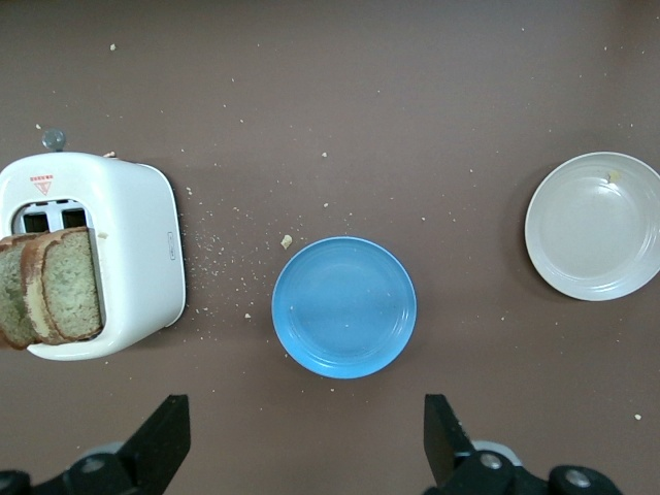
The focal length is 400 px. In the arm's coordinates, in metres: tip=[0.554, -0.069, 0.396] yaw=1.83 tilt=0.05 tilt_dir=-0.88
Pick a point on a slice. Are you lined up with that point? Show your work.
Slice: pixel (60, 296)
Where the gripper would land: (340, 265)
Gap right in the image ≈ -0.254 m
Gap up in the image ≈ 0.002 m
Image right, in the arm's axes = (cos(yaw), sin(yaw)) = (cos(1.83), sin(1.83)) = (-0.256, 0.967)
Image up, in the arm's axes = (-sin(yaw), cos(yaw)) = (-0.967, -0.256)
Move = gap right × image right + gap up × image up = -0.254 × (-0.256, 0.967) + 0.002 × (-0.967, -0.256) = (0.063, -0.246) m
Target = tip + move = (0.554, -0.069) + (0.063, -0.246) = (0.617, -0.315) m
Distance to move = √(0.063² + (-0.246)²) = 0.254 m
Lined up (within 0.02 m)? 0.254 ≥ 0.02, so no
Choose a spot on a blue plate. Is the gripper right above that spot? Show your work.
Blue plate: pixel (344, 303)
Where the gripper would land: (340, 265)
Gap right in the image ≈ 0.006 m
Gap up in the image ≈ -0.055 m
Image right, in the arm's axes = (cos(yaw), sin(yaw)) = (cos(1.83), sin(1.83)) = (-0.256, 0.967)
Image up, in the arm's axes = (-sin(yaw), cos(yaw)) = (-0.967, -0.256)
Move = gap right × image right + gap up × image up = 0.006 × (-0.256, 0.967) + (-0.055) × (-0.967, -0.256) = (0.052, 0.020) m
Target = tip + move = (0.554, -0.069) + (0.052, 0.020) = (0.606, -0.049) m
Distance to move = √(0.052² + 0.020²) = 0.056 m
Lined up (within 0.02 m)? 0.056 ≥ 0.02, so no
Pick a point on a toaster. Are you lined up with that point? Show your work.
Toaster: pixel (52, 191)
Where the gripper would land: (340, 265)
Gap right in the image ≈ -0.289 m
Gap up in the image ≈ 0.103 m
Image right, in the arm's axes = (cos(yaw), sin(yaw)) = (cos(1.83), sin(1.83)) = (-0.256, 0.967)
Image up, in the arm's axes = (-sin(yaw), cos(yaw)) = (-0.967, -0.256)
Move = gap right × image right + gap up × image up = -0.289 × (-0.256, 0.967) + 0.103 × (-0.967, -0.256) = (-0.026, -0.306) m
Target = tip + move = (0.554, -0.069) + (-0.026, -0.306) = (0.528, -0.375) m
Distance to move = √((-0.026)² + (-0.306)²) = 0.307 m
Lined up (within 0.02 m)? 0.307 ≥ 0.02, so no
